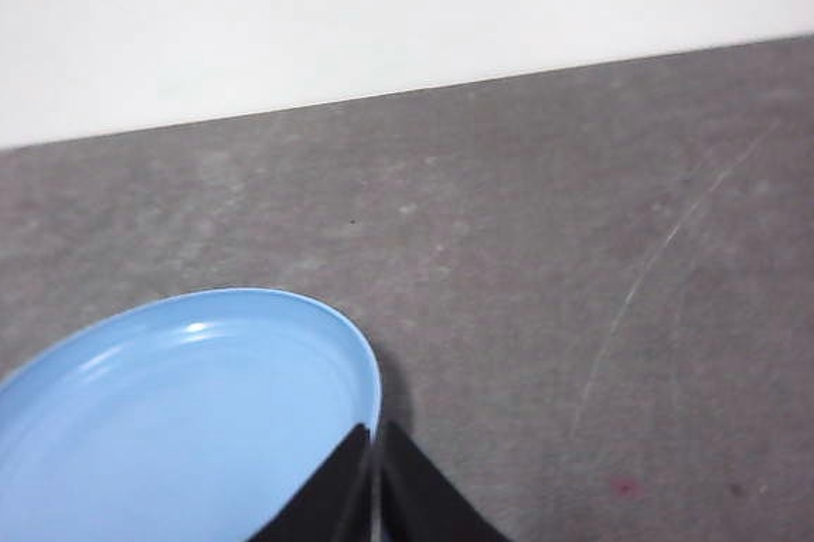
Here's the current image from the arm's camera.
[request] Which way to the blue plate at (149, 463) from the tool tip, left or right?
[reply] Left.
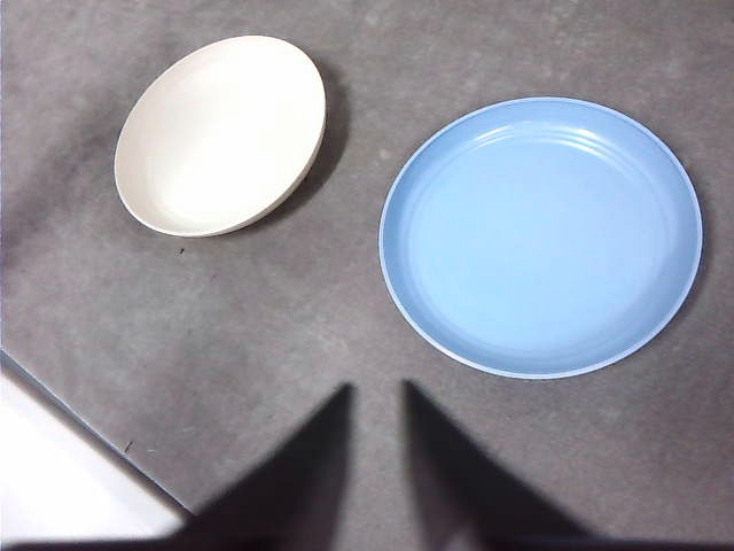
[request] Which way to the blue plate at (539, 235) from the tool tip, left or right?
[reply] Right.
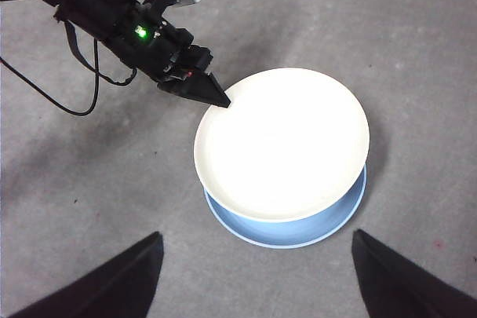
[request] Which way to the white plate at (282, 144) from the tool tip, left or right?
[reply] Right.
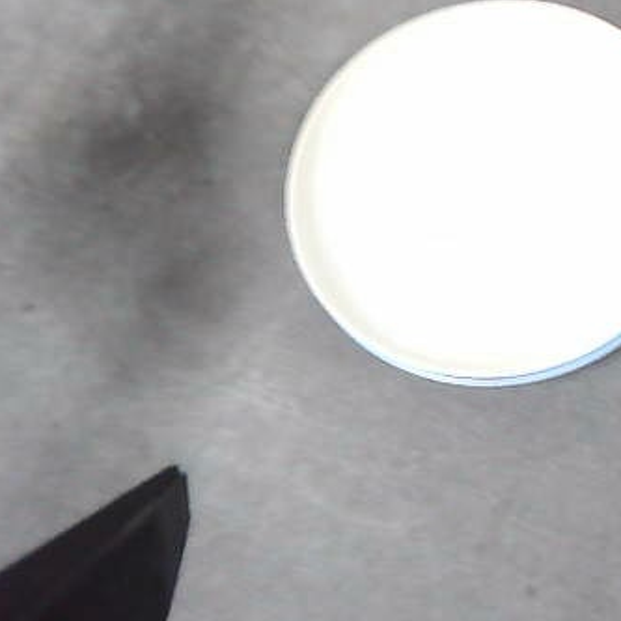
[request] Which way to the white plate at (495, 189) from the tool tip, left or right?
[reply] Right.
